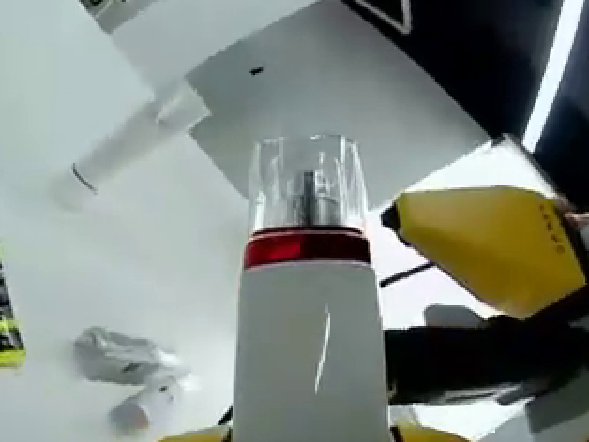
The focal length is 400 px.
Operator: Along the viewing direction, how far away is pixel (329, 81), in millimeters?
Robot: 3261 mm
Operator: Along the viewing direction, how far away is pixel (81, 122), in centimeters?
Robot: 53.1 cm
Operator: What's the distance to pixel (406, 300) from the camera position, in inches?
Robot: 100.9 in
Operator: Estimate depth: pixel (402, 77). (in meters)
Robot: 3.148 m
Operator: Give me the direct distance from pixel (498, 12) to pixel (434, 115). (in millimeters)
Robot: 1010 mm
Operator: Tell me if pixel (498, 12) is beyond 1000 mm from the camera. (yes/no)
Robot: yes
